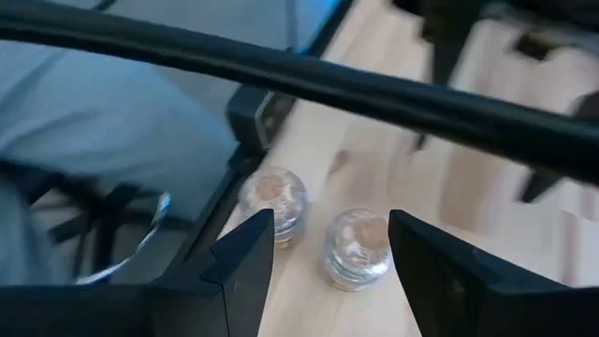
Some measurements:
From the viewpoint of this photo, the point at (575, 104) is 12 in away.
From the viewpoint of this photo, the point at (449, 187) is 10 in away.
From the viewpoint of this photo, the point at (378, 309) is 8 in away.
